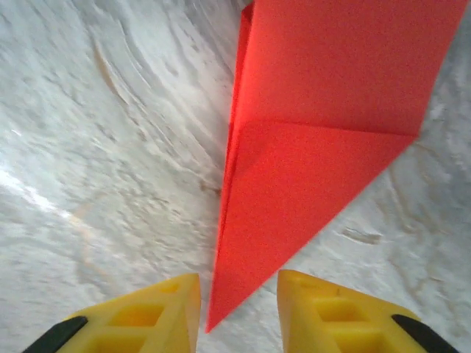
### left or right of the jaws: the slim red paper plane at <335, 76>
Right for the slim red paper plane at <335, 76>.

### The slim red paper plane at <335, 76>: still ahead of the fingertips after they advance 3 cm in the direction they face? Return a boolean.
True

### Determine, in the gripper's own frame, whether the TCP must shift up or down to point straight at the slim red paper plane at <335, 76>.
Move up.

